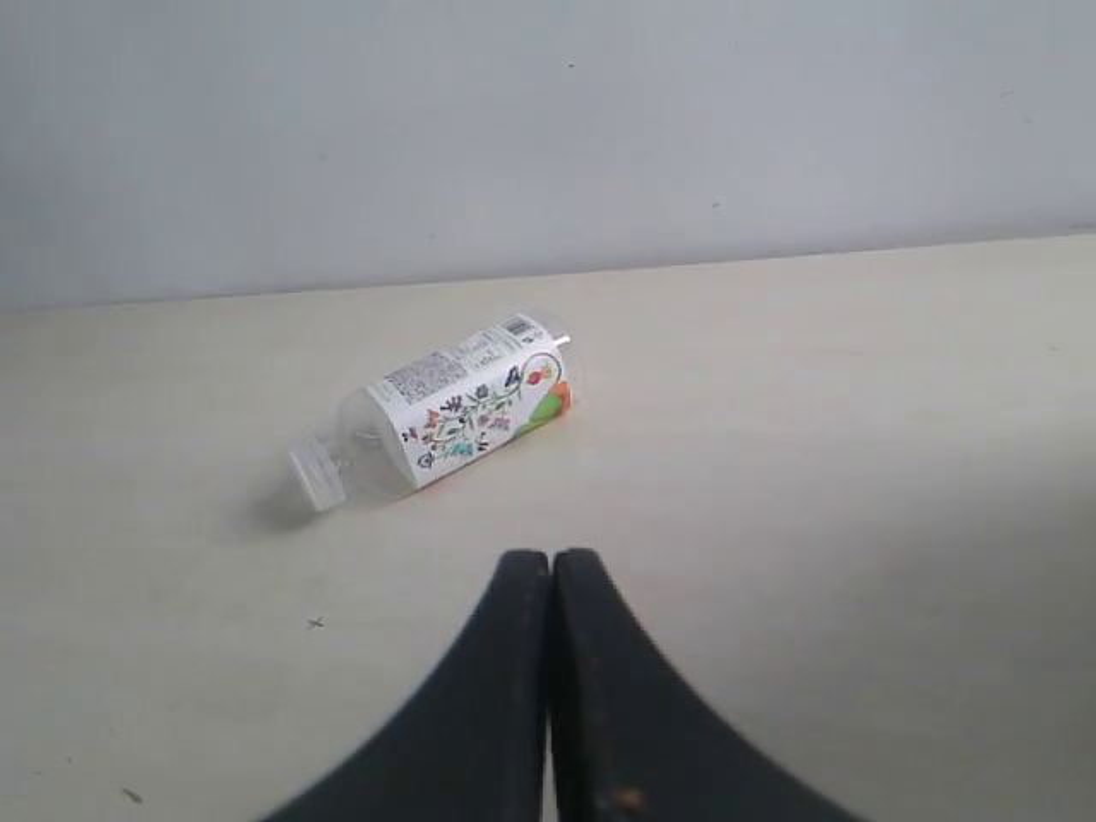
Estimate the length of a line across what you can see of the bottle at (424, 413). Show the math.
True span ~ 7.1 cm
Edge pixels: (401, 367), (454, 471)
Span in pixels = sqrt((454 - 401)**2 + (471 - 367)**2) = 117 px
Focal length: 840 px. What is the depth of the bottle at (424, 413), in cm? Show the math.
Distance from the camera = focal length * true span / span in pixels = 840 * 7.1 / 117 = 51.0 cm
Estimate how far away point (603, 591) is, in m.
0.102
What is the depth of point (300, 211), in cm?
78.0
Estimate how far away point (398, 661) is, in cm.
40.8
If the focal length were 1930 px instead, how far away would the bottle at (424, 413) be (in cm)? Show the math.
Distance from the camera = focal length * true span / span in pixels = 1930 * 7.1 / 117 = 117.1 cm
